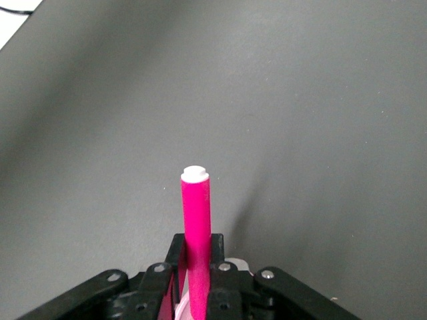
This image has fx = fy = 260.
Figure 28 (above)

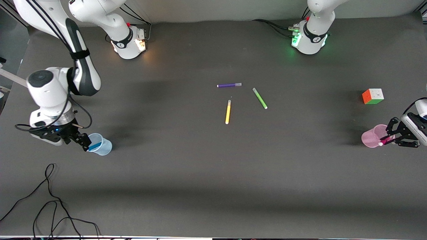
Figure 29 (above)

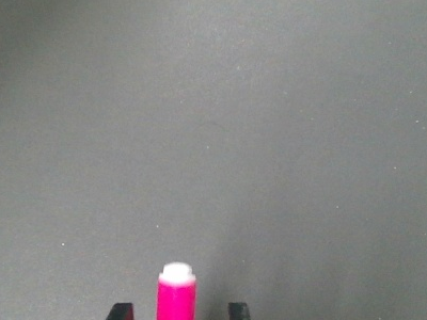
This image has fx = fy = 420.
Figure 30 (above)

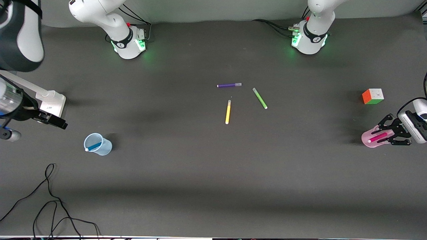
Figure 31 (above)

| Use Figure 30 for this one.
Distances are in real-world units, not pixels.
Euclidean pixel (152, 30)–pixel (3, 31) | 0.12 metres |
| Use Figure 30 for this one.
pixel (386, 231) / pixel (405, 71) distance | 0.15 metres |
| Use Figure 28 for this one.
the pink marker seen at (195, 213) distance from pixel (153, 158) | 0.19 metres |
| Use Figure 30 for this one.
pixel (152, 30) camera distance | 0.36 metres |
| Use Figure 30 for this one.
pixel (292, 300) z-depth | 0.28 metres |
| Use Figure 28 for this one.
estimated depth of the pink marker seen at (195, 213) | 0.14 metres |
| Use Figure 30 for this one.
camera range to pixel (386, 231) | 0.31 metres |
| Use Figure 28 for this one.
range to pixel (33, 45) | 0.37 metres |
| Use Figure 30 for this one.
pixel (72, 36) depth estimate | 0.35 metres |
